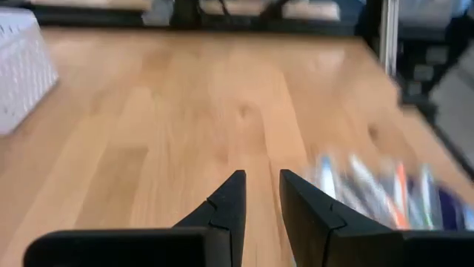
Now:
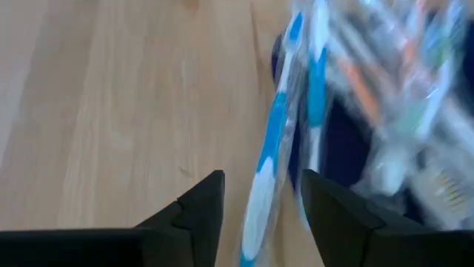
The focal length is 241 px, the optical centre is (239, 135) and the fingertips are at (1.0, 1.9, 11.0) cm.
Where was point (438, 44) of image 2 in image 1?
[423, 219]
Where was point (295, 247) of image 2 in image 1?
out of view
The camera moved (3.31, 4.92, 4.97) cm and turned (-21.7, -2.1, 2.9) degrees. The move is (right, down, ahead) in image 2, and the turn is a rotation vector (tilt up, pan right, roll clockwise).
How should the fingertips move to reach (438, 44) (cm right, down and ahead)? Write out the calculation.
In image 1: (423, 219)
Lens distortion: small
With the camera's turn undone = (423, 219) rotated by (21.7, 2.1, -2.9) degrees = (429, 116)
Shift in y = 116 − 44 = 72 px
Pixels from centre = 116 − 135 = -19 px
Depth = (focal length × move down − pixels from centre × move ahead) ÷ shift = (241 × 4.92 − (-19) × 4.97) ÷ 72 = (1185.72 − (-94.43)) ÷ 72 = 1280.15 ÷ 72 = 17.8 cm
Right of the camera ≈ 15.0 cm
Down from the camera ≈ -6.9 cm
Offset = (right, down, depth) − fingertips = (15.0, -6.9, 17.8) − (1.0, 1.9, 11.0) = (14.0, -8.8, 6.8) cm
Between the fingers? no
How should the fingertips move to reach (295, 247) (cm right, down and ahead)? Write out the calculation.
In image 1: out of view, so can't triangulate
Depth by eye ≈ 14.8 cm
Right of the camera = (x − centre x) × depth ÷ focal length = (295 − 239) × 14.8 ÷ 241 = 3.4 cm
Down from the camera = (y − centre y) × depth ÷ focal length = (247 − 135) × 14.8 ÷ 241 = 6.9 cm
Offset = (right, down, depth) − fingertips = (3.4, 6.9, 14.8) − (1.0, 1.9, 11.0) = (2.4, 5.0, 3.8) cm
Between the fingers? no
